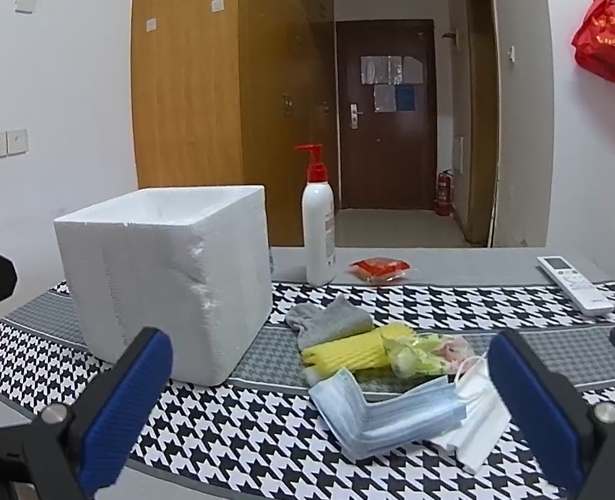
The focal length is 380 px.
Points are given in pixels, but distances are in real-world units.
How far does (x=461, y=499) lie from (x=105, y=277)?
1.135 feet

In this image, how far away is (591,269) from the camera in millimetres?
510

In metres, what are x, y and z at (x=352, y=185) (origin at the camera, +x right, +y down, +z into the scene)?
(0.485, -0.689, 4.059)

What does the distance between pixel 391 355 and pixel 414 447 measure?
91 mm

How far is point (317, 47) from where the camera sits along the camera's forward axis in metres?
2.874

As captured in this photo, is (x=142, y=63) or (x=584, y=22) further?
(x=142, y=63)

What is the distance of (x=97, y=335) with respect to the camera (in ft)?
1.172

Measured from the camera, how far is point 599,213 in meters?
1.190

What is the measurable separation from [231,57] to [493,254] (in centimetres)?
134.2

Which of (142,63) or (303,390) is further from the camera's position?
(142,63)

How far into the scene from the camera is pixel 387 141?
382.0 cm

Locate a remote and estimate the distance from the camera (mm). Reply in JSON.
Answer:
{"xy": [575, 284], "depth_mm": 434}

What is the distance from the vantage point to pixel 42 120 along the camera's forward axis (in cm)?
111.8

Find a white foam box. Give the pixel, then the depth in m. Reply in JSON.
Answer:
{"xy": [170, 281], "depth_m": 0.307}

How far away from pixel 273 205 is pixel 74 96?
1155 mm

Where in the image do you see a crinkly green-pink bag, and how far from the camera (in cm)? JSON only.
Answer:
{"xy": [422, 349], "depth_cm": 32.8}

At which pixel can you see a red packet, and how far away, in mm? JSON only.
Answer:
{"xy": [379, 268], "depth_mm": 541}

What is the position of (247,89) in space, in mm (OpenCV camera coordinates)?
(-273, -704, 1568)

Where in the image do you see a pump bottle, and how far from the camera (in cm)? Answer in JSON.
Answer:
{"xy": [318, 234], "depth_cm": 52.7}

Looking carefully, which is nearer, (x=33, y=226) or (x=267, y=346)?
(x=267, y=346)

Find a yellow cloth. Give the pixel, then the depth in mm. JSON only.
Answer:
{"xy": [348, 349], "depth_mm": 351}

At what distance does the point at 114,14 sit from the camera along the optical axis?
1.355 meters

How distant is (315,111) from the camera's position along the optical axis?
2.912m
